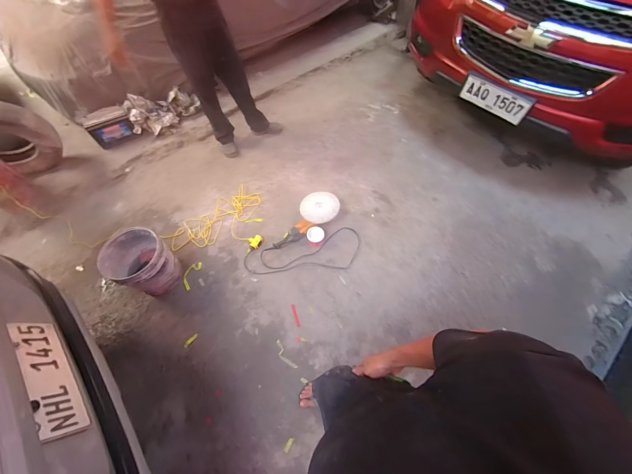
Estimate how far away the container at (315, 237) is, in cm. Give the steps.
Edges: (315, 226), (316, 247)
True size ≈ 13.2 cm
Size in the image = sqrt((316 - 315)^2 + (247 - 226)^2) = 21 px
Focal length ≈ 270 px
Distance = focal length * true size / size in the image = 270 * 13.2 / 21 = 169.7 cm
